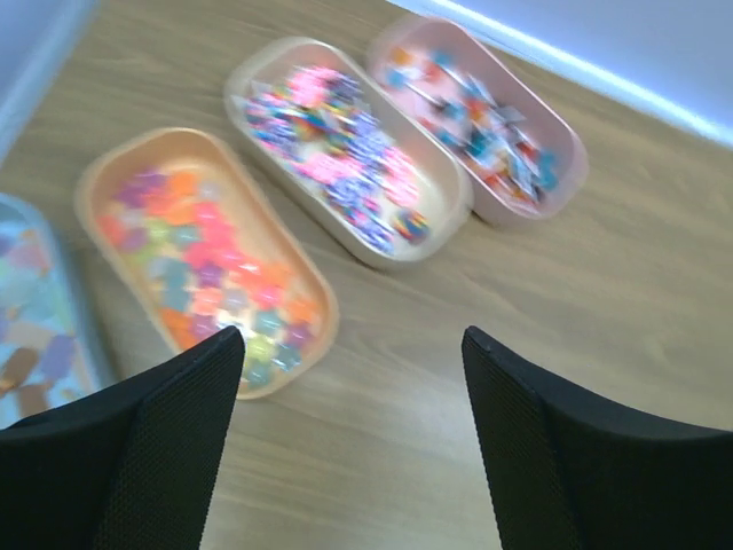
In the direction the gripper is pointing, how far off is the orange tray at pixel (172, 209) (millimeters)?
167 mm.
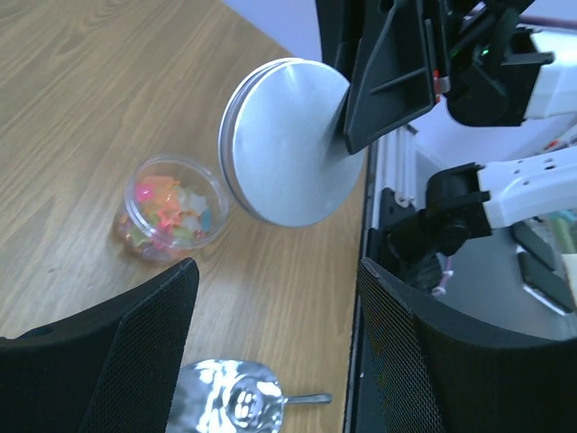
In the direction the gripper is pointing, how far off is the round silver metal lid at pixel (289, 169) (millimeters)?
47 mm.
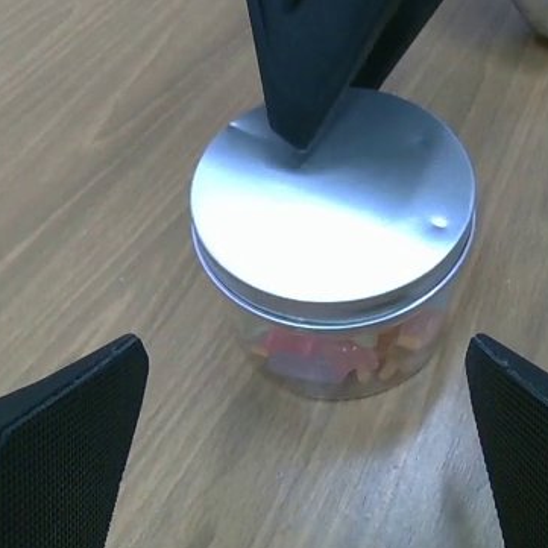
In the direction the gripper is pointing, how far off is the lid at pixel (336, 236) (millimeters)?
30 mm.
